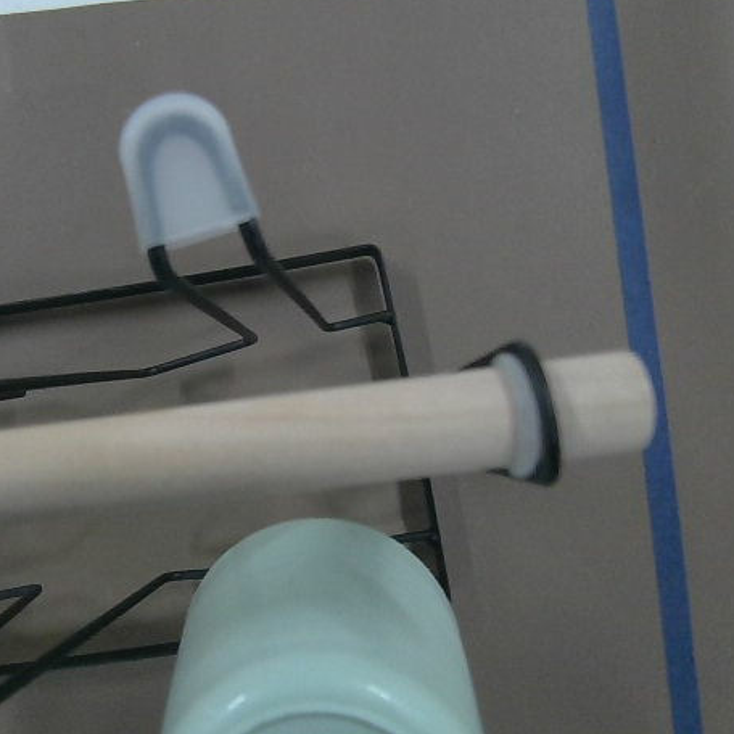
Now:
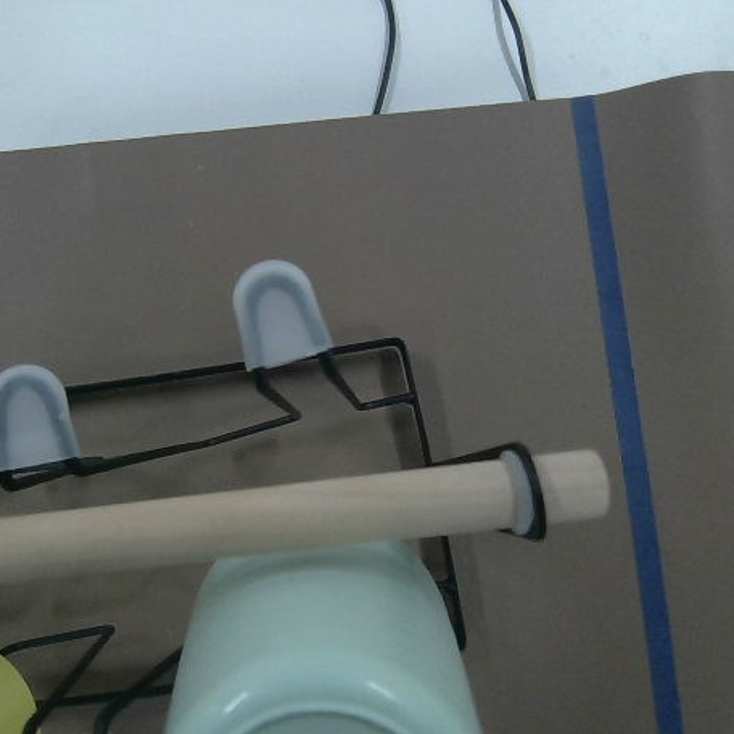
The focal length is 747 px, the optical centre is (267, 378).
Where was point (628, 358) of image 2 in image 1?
[645, 268]
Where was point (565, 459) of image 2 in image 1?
[589, 364]
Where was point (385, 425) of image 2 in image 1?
[358, 350]
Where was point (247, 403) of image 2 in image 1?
[195, 328]
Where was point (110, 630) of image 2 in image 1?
[35, 590]
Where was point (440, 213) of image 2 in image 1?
[425, 97]
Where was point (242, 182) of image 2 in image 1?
[189, 62]
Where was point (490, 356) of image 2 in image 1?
[482, 268]
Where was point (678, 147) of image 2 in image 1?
[710, 15]
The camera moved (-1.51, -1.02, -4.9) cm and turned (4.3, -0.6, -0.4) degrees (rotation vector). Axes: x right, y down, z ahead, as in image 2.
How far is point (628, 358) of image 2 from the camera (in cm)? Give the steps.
In image 1: (645, 268)
Lens distortion: small
Without the rotation = (645, 268) rotated by (-4.3, 0.6, 0.4) degrees = (652, 327)
Shift in y = 327 − 358 = -31 px
Pixels from centre = 327 − 378 = -51 px
Depth = (focal length × move down − pixels from centre × move ahead) ÷ shift = (747 × (-1.02) − (-51) × (-4.9)) ÷ (-31) = (-761.94 − 249.9) ÷ (-31) = -1011.84 ÷ (-31) = 32.6 cm
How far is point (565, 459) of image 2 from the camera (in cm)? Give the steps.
In image 1: (589, 364)
Lens distortion: small
Without the rotation = (589, 364) rotated by (-4.3, 0.6, 0.4) degrees = (599, 422)
Shift in y = 422 − 459 = -37 px
Pixels from centre = 422 − 378 = 44 px
Depth = (focal length × move down − pixels from centre × move ahead) ÷ shift = (747 × (-1.02) − 44 × (-4.9)) ÷ (-37) = (-761.94 − (-215.6)) ÷ (-37) = -546.34 ÷ (-37) = 14.8 cm
